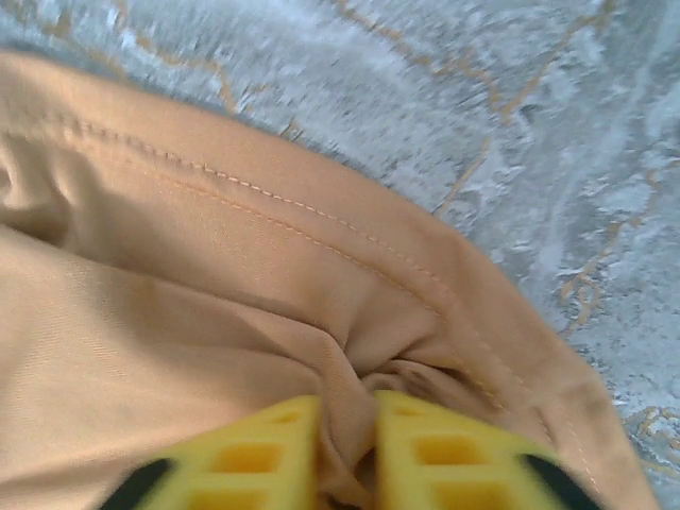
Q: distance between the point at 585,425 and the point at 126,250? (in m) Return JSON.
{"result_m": 0.110}

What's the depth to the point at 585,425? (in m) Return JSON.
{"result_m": 0.093}

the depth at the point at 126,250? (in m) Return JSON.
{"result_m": 0.091}

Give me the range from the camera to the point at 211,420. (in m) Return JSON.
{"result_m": 0.091}

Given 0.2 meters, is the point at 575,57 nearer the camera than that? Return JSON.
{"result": true}

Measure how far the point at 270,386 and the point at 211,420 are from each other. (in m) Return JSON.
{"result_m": 0.015}

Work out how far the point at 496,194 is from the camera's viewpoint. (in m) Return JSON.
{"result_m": 0.093}

